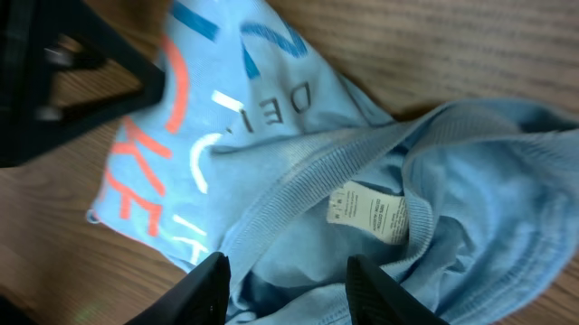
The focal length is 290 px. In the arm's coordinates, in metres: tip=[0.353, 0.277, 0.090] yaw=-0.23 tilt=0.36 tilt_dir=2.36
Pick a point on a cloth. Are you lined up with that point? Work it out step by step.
Cloth: at (262, 132)
Going straight down, the gripper lands at: (335, 181)
Error right in the image ≈ -0.035 m
Error up in the image ≈ 0.034 m
Image right, in the arm's axes = (cos(yaw), sin(yaw)) = (cos(-0.23), sin(-0.23)) = (0.974, -0.228)
Image up, in the arm's axes = (-sin(yaw), cos(yaw)) = (0.228, 0.974)
Move = error right × image right + error up × image up = -0.035 × (0.974, -0.228) + 0.034 × (0.228, 0.974) = (-0.026, 0.041) m
New position = tip + move = (0.353, 0.277) + (-0.026, 0.041) = (0.327, 0.318) m
Length of the move = √((-0.026)² + 0.041²) = 0.049 m
Lined up (within 0.02 m)? 0.049 ≥ 0.02, so no
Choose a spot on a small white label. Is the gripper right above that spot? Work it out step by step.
Small white label: at (365, 208)
Going straight down, the gripper lands at: (335, 181)
Error right in the image ≈ 0.020 m
Error up in the image ≈ -0.006 m
Image right, in the arm's axes = (cos(yaw), sin(yaw)) = (cos(-0.23), sin(-0.23)) = (0.974, -0.228)
Image up, in the arm's axes = (-sin(yaw), cos(yaw)) = (0.228, 0.974)
Move = error right × image right + error up × image up = 0.020 × (0.974, -0.228) + (-0.006) × (0.228, 0.974) = (0.018, -0.010) m
New position = tip + move = (0.353, 0.277) + (0.018, -0.010) = (0.371, 0.267) m
Length of the move = √(0.018² + (-0.010)²) = 0.021 m
Lined up (within 0.02 m)? 0.021 ≥ 0.02, so no
